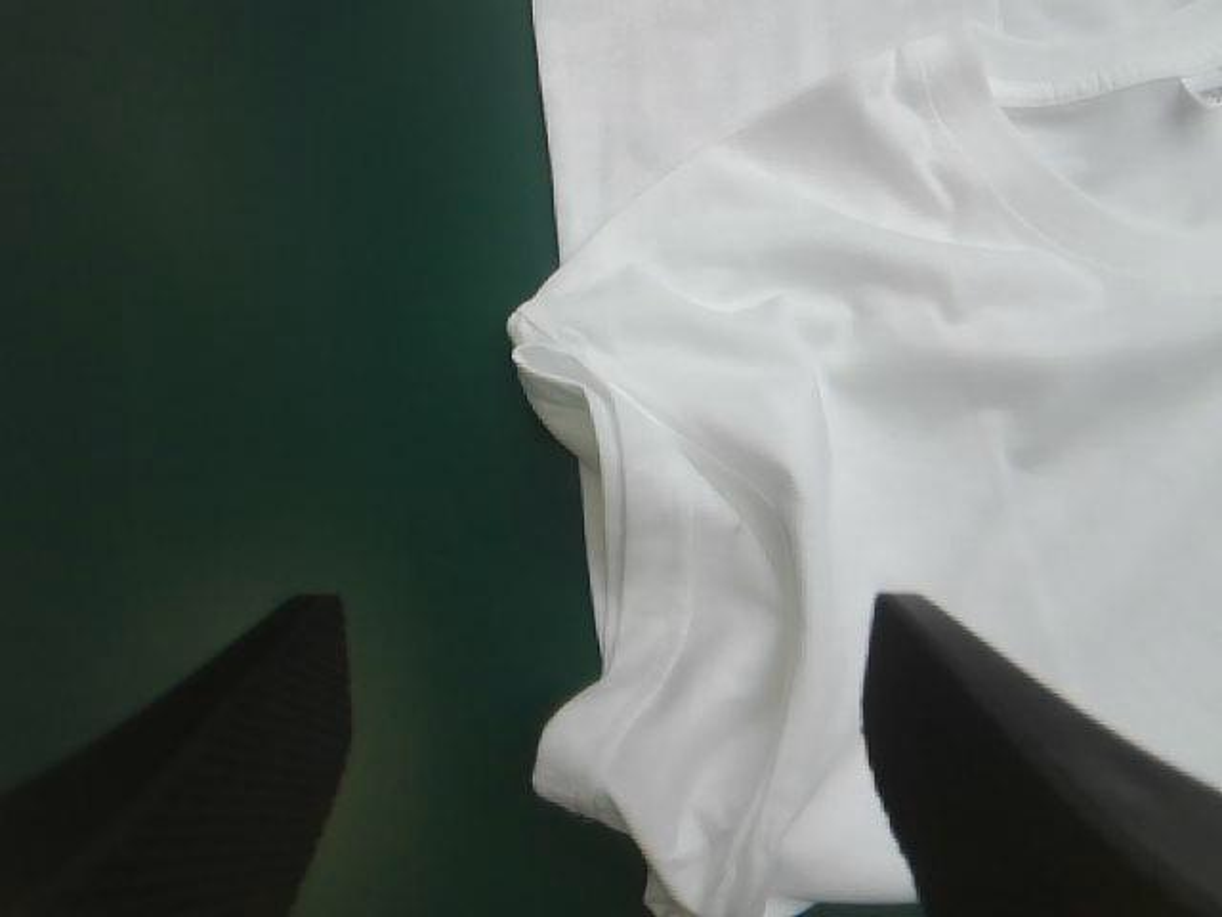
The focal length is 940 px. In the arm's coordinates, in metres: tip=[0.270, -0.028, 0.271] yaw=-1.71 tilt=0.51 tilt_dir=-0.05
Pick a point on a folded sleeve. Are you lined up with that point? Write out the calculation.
Folded sleeve: pixel (667, 574)
Where the gripper would land: (641, 594)
Gap right in the image ≈ 0.008 m
Gap up in the image ≈ 0.005 m
Image right, in the arm's axes = (cos(yaw), sin(yaw)) = (cos(-1.71), sin(-1.71)) = (-0.139, -0.990)
Image up, in the arm's axes = (-sin(yaw), cos(yaw)) = (0.990, -0.139)
Move = gap right * image right + gap up * image up = 0.008 * (-0.139, -0.990) + 0.005 * (0.990, -0.139) = (0.004, -0.009) m
New position = tip + move = (0.270, -0.028) + (0.004, -0.009) = (0.274, -0.037) m
Length of the move = sqrt(0.004^2 + (-0.009)^2) = 0.010 m
Lined up (within 0.02 m)? 0.010 < 0.02, so yes
